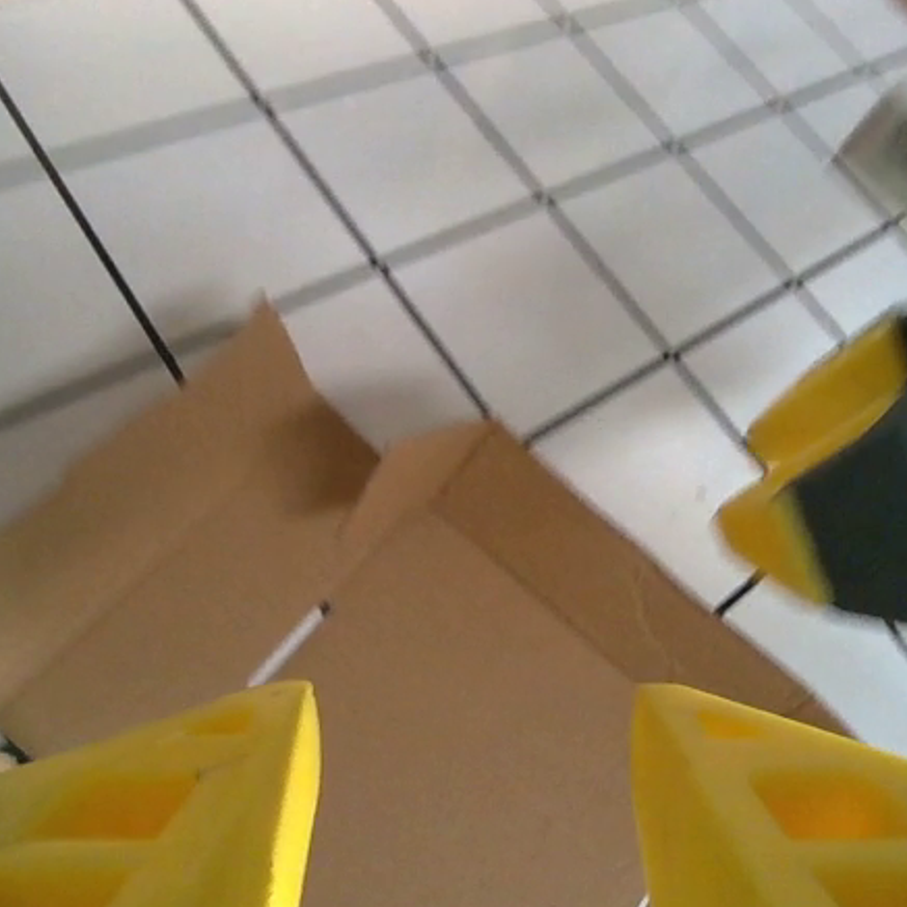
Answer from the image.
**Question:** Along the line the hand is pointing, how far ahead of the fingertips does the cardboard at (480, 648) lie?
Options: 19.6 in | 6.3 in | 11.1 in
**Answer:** 6.3 in

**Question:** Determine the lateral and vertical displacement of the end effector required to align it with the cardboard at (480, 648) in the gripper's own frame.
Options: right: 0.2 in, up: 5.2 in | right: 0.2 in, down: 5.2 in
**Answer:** right: 0.2 in, down: 5.2 in

